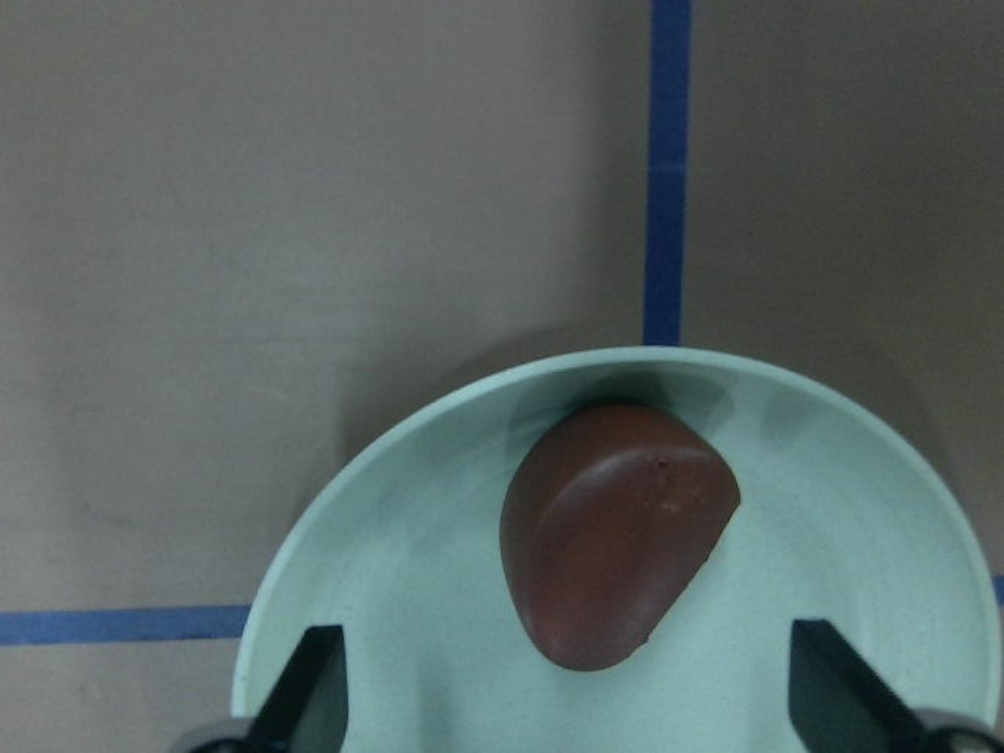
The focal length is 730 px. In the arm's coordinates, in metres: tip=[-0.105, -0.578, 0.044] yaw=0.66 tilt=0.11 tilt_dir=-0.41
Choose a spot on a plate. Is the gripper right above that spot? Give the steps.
Plate: at (408, 551)
Spot straight below the gripper: (561, 634)
Offset right in the picture ≈ -0.036 m
Offset up in the picture ≈ 0.005 m
Picture right, in the arm's axes = (cos(yaw), sin(yaw)) = (cos(0.66), sin(0.66)) = (0.790, 0.613)
Picture up, in the arm's axes = (-sin(yaw), cos(yaw)) = (-0.613, 0.790)
Move = offset right × picture right + offset up × picture up = -0.036 × (0.790, 0.613) + 0.005 × (-0.613, 0.790) = (-0.032, -0.018) m
Goal = tip + move = (-0.105, -0.578) + (-0.032, -0.018) = (-0.137, -0.596) m
Distance to move = √((-0.032)² + (-0.018)²) = 0.037 m
Lined up (within 0.02 m)? 0.037 ≥ 0.02, so no
